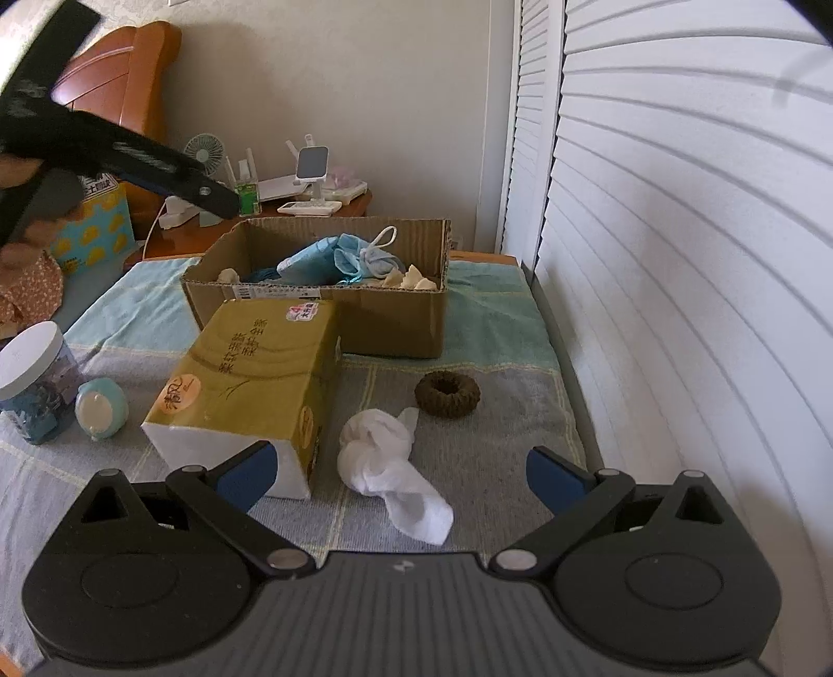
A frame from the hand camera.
If the pale blue toy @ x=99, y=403 were picked up and set down at the cardboard box @ x=394, y=323, it would have traveled across the image to the right.
the location of the pale blue toy @ x=99, y=403 relative to the brown scrunchie @ x=443, y=393, in camera left/right, up/down, forward/back: 10 inches to the left, 0 inches down and 1 inch back
the depth move for the yellow tissue pack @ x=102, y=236 to reach the cardboard box @ x=394, y=323, relative to the camera, is closer
compared to the brown scrunchie, the yellow tissue pack is more to the left in this shot.
Since the white cloth @ x=374, y=440 won't move, the yellow tissue pack must go to the right in the image to meet it.
Pushing the yellow tissue pack to the white cloth @ x=374, y=440 moves it, in depth from the camera, closer
Toward the pale blue toy, the yellow tissue pack must move in the image in this vertical direction: down.
